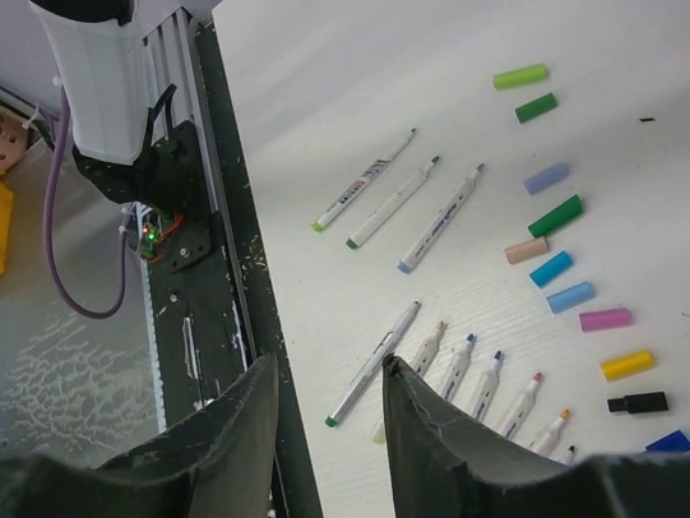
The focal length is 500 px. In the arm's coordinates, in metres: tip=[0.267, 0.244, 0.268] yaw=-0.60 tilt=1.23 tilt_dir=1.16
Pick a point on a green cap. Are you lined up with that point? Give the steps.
Green cap: pixel (570, 208)
Where the gripper would land if lowered straight down: (497, 416)
Gap right in the picture ~ 0.070 m
Gap up in the picture ~ 0.148 m
Picture right, in the arm's axes = (cos(yaw), sin(yaw)) = (cos(-0.60), sin(-0.60)) = (0.825, -0.565)
Picture up, in the arm's axes = (-sin(yaw), cos(yaw)) = (0.565, 0.825)
Move = gap right * picture right + gap up * picture up = 0.070 * (0.825, -0.565) + 0.148 * (0.565, 0.825) = (0.141, 0.083) m
Goal = tip + move = (0.267, 0.244) + (0.141, 0.083) = (0.408, 0.327) m
Length of the move = sqrt(0.141**2 + 0.083**2) = 0.164 m
Lined up (within 0.02 m)? 0.164 >= 0.02, so no
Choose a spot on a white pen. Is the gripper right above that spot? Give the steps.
White pen: pixel (380, 165)
Where the gripper would land if lowered straight down: (497, 416)
Gap right in the picture ~ -0.085 m
Gap up in the picture ~ 0.234 m
Picture right, in the arm's axes = (cos(yaw), sin(yaw)) = (cos(-0.60), sin(-0.60)) = (0.825, -0.565)
Picture up, in the arm's axes = (-sin(yaw), cos(yaw)) = (0.565, 0.825)
Move = gap right * picture right + gap up * picture up = -0.085 * (0.825, -0.565) + 0.234 * (0.565, 0.825) = (0.062, 0.241) m
Goal = tip + move = (0.267, 0.244) + (0.062, 0.241) = (0.329, 0.485) m
Length of the move = sqrt(0.062**2 + 0.241**2) = 0.249 m
Lined up (within 0.02 m)? 0.249 >= 0.02, so no
